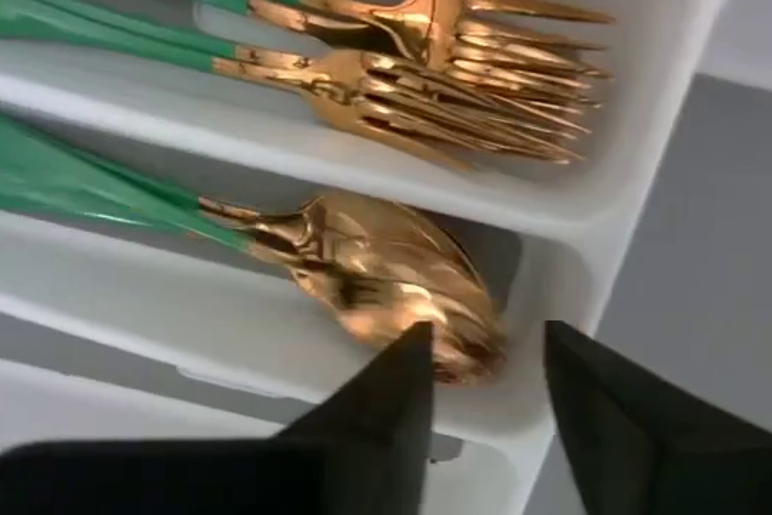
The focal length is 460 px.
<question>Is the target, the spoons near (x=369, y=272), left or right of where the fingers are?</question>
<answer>left</answer>
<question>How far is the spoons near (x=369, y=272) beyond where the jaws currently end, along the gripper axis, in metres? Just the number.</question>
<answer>0.022</answer>
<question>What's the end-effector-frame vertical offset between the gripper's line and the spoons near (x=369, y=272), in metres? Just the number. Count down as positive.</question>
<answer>-0.008</answer>
